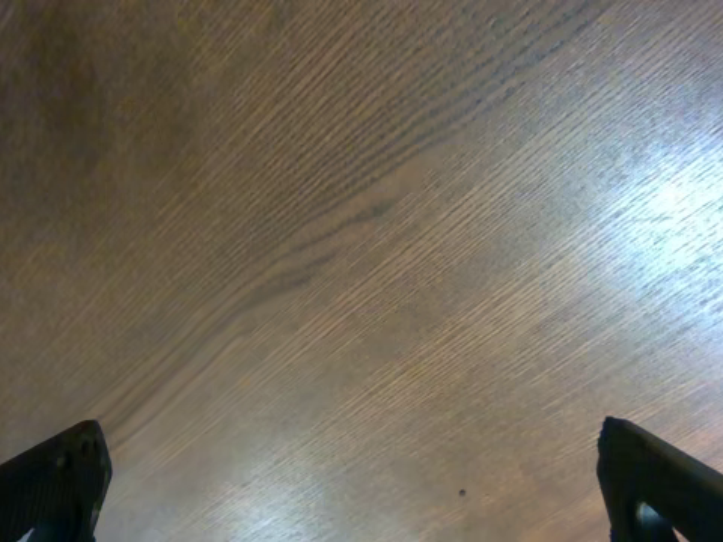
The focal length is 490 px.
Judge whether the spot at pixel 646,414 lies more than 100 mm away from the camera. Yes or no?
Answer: Yes.
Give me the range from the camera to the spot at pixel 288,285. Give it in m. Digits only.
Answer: 0.245
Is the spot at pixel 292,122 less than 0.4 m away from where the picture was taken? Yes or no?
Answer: Yes.
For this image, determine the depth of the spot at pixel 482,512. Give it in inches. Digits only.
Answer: 12.2
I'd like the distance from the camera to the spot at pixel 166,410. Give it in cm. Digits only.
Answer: 27.9
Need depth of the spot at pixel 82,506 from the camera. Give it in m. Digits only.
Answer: 0.087
